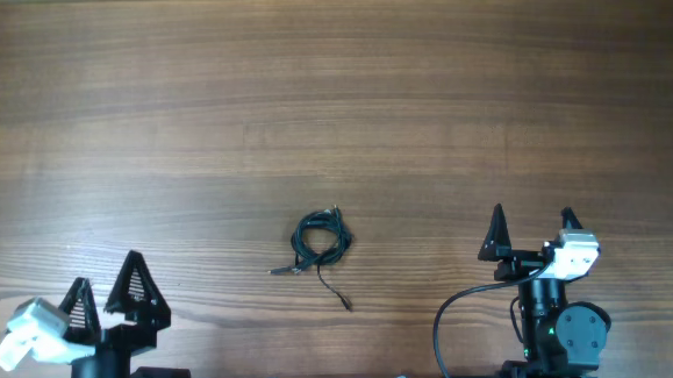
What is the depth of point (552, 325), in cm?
59.7
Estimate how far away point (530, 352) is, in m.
0.662
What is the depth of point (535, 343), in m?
0.659
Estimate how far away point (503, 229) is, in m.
0.702
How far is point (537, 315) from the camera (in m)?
0.676
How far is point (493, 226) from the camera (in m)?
0.737
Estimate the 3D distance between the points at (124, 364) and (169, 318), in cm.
6.2
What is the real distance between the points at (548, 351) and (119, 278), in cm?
49.4
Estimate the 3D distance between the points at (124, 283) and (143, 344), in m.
0.068
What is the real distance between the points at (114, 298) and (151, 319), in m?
0.045
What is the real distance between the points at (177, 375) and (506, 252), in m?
0.459
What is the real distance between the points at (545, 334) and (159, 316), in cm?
43.4
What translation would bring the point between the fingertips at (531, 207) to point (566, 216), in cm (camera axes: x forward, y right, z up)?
-0.3, 4.7, -1.3
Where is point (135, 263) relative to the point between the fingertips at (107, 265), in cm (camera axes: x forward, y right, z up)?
-2.9, 4.2, 0.6
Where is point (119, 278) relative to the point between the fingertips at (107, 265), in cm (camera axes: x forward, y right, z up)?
-5.8, 3.5, -0.6
